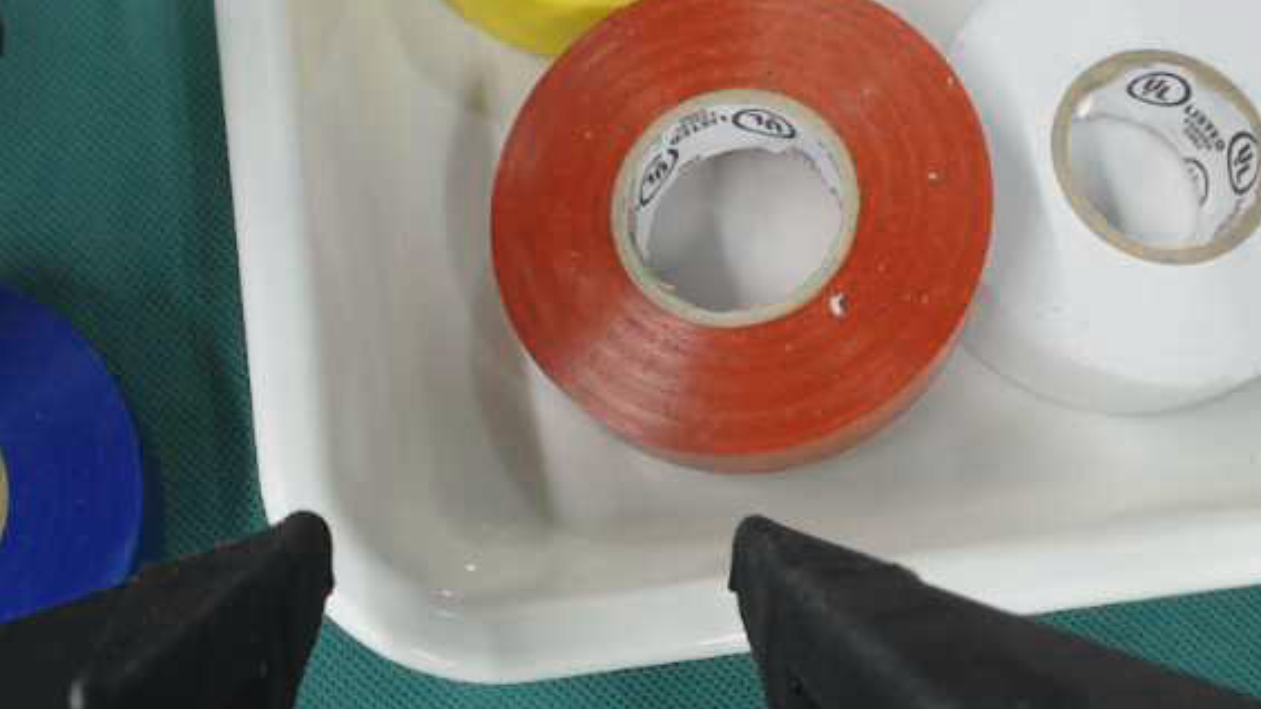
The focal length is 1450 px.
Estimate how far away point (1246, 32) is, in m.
0.238
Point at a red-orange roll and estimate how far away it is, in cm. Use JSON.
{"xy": [753, 59], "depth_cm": 21.8}
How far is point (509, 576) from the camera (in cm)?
22.2
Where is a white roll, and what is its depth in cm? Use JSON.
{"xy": [1119, 56], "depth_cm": 23.5}
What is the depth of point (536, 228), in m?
0.220
